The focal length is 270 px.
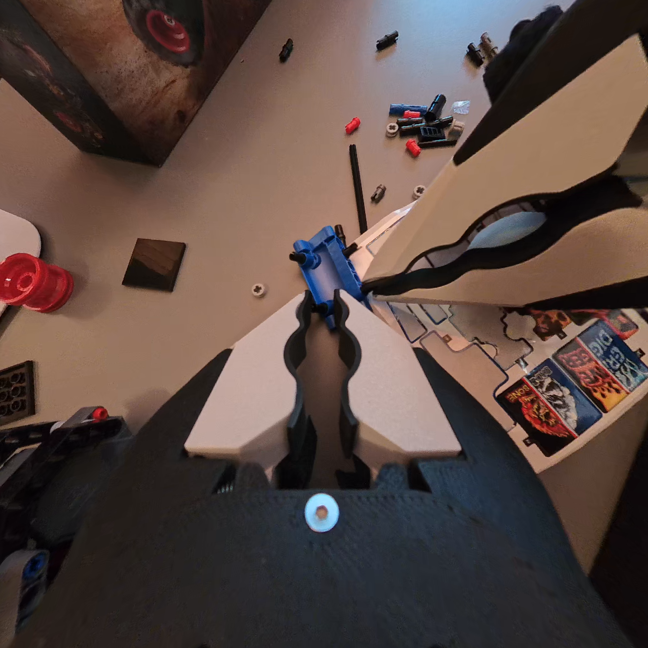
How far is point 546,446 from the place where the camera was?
0.124 meters

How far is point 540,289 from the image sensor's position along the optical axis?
98 mm

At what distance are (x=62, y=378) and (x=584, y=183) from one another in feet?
0.820

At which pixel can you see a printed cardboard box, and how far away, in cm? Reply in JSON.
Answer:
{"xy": [115, 70], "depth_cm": 14.5}

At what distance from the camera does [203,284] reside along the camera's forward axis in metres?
0.165

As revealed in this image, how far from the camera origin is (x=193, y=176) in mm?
185

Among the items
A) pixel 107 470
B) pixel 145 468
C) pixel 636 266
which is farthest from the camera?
pixel 107 470

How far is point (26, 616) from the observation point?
77mm

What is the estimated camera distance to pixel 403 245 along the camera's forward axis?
110mm

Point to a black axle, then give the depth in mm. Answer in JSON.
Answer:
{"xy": [357, 187], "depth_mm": 167}

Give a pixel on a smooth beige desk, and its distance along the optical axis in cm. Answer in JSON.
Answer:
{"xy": [217, 196], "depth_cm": 18.0}

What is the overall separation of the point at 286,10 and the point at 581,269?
0.944 ft

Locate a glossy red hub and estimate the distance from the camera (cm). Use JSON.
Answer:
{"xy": [35, 282], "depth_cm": 15.2}

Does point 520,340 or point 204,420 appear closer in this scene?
point 204,420

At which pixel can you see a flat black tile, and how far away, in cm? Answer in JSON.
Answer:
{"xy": [154, 264], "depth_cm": 16.9}

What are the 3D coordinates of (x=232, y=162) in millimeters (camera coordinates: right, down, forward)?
(-63, -110, 185)

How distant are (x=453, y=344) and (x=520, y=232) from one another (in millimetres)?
58

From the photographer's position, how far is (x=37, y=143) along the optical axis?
0.205 metres

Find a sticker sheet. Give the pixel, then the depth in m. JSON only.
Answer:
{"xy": [491, 354], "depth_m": 0.136}

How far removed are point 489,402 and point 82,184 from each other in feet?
0.957

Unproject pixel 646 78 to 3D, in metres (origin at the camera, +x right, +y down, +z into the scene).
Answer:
(0.074, -0.057, 0.063)

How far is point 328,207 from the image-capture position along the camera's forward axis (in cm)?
17.0

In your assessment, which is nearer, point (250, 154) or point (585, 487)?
point (585, 487)
